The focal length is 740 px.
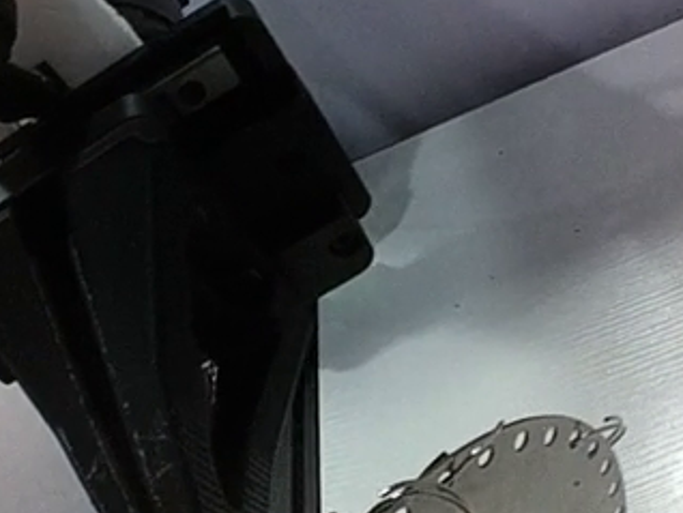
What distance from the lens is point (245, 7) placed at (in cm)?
14.0

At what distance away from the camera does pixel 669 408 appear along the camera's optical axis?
0.37 metres

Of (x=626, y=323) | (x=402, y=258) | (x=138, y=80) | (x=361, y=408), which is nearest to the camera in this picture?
(x=138, y=80)

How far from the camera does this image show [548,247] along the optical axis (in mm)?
501

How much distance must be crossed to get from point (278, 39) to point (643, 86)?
340 millimetres

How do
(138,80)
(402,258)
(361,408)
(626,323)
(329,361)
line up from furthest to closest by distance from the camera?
1. (402,258)
2. (329,361)
3. (361,408)
4. (626,323)
5. (138,80)

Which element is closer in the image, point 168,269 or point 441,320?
point 168,269

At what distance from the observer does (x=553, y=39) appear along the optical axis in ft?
2.25

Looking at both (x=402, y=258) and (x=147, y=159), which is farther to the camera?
(x=402, y=258)

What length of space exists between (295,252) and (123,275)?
54mm

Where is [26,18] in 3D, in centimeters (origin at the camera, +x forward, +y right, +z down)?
(12.5, -6.0, -4.4)

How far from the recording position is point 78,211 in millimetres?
124

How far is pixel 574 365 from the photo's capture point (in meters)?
0.42

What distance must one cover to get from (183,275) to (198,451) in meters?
0.03

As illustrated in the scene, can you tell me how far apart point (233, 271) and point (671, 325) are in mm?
339

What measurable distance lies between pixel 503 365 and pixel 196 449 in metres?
0.36

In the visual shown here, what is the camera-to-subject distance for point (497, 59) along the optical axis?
27.47 inches

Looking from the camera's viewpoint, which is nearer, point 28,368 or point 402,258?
point 28,368

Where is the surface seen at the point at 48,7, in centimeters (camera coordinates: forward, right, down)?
(12.7, -5.6, -4.6)

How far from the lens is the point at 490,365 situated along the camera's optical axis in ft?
1.49

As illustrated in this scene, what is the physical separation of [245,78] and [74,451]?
0.08 m

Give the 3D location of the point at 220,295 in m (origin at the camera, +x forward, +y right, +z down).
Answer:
(0.150, -0.025, 0.008)

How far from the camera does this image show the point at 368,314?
54.0 cm
